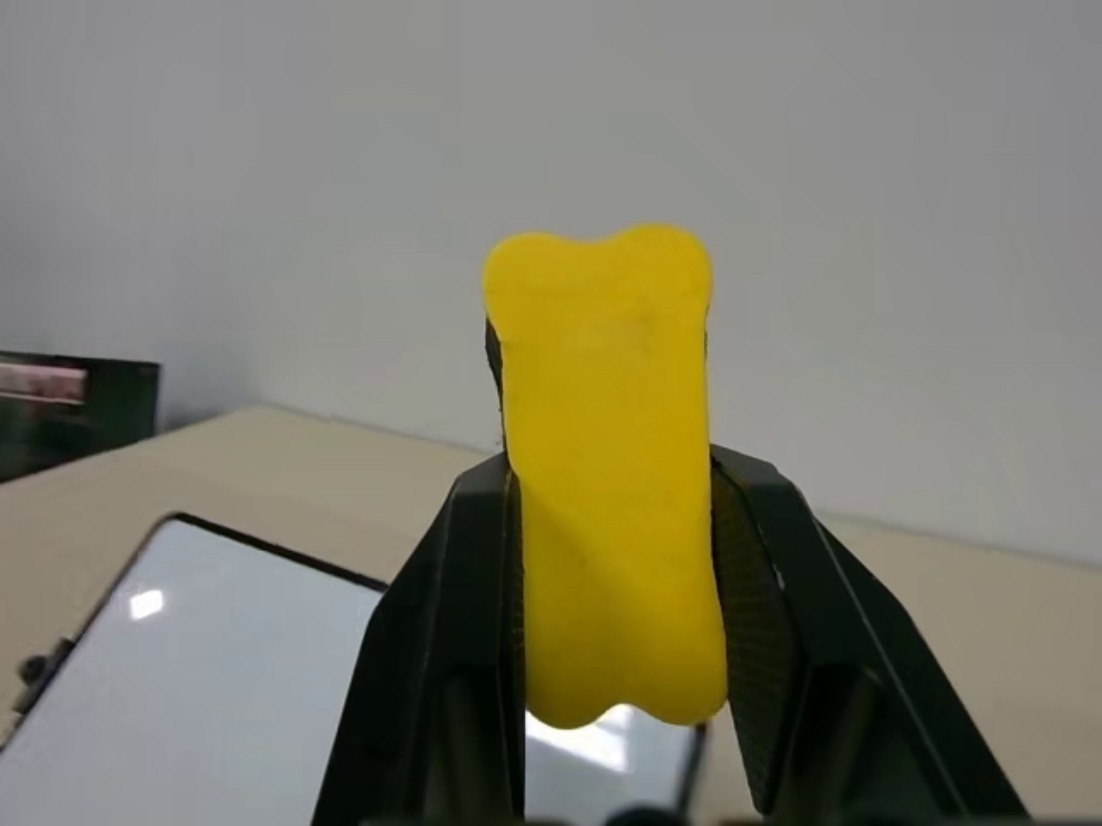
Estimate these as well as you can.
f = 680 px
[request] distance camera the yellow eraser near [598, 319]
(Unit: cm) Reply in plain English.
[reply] The estimated depth of the yellow eraser near [598, 319] from the camera is 9.2 cm.
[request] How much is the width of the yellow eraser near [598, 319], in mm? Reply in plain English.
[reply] Edge to edge, the yellow eraser near [598, 319] spans 24 mm.
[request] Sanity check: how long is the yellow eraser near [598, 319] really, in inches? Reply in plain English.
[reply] The longest side of the yellow eraser near [598, 319] is approximately 2.4 in.
